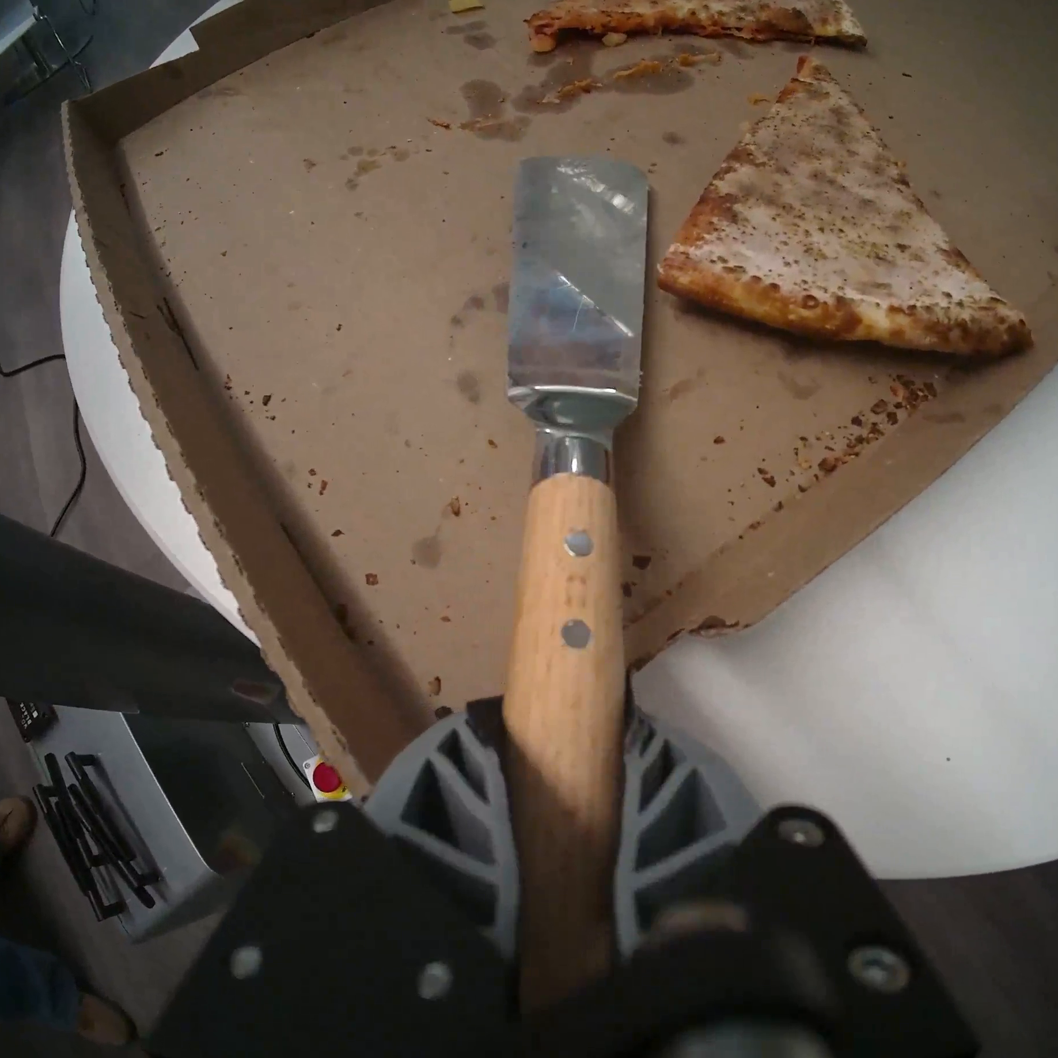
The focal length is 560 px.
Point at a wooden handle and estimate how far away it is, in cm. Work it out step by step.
Location: (565, 684)
Endpoints: (510, 741), (621, 743)
Apparent span = √((621 − 510)² + (743 − 741)²) = 111 px
True span ≈ 1.9 cm
Distance from the camera = focal length × true span / apparent span = 560 × 1.9 / 111 = 9.6 cm
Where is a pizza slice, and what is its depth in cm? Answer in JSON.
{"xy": [811, 235], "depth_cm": 19.5}
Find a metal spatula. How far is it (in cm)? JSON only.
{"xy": [575, 315], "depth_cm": 16.9}
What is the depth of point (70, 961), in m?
0.78
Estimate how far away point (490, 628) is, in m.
0.17
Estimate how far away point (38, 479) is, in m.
1.08
